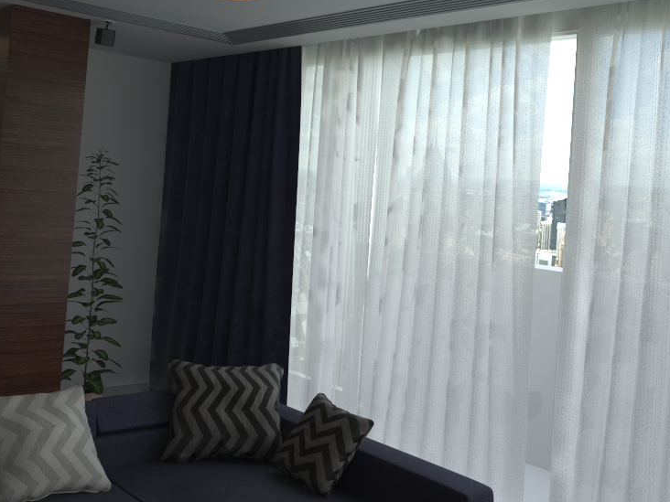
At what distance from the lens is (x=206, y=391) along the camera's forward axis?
4.07 metres

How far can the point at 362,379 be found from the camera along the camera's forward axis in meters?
4.69

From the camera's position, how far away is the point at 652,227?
3313 millimetres

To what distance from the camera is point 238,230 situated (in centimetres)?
549

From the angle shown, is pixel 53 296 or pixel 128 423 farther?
pixel 53 296

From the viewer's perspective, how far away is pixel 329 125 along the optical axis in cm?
489

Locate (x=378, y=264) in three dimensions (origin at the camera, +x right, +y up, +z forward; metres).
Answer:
(0.25, -0.07, 4.61)

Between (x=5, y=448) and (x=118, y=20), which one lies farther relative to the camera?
(x=118, y=20)

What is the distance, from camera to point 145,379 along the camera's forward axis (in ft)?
20.6

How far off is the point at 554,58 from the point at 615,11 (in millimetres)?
445

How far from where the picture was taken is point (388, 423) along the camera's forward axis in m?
4.53

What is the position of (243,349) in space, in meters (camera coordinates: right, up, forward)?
(-0.60, -0.65, 5.44)

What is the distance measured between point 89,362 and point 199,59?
2.34 meters

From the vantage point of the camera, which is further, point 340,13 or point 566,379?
point 340,13

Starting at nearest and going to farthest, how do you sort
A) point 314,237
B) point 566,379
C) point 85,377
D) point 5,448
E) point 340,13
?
point 5,448
point 566,379
point 340,13
point 314,237
point 85,377

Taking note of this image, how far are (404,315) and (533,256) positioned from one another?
899 millimetres

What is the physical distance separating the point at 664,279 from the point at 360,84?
209 cm

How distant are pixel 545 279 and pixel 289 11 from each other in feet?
5.99

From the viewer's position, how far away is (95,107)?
18.9ft

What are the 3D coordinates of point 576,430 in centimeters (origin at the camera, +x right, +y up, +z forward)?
(106, -78, 366)

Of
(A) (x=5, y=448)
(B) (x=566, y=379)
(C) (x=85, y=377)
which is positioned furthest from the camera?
(C) (x=85, y=377)

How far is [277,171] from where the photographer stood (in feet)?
16.9

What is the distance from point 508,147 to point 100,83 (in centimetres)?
321
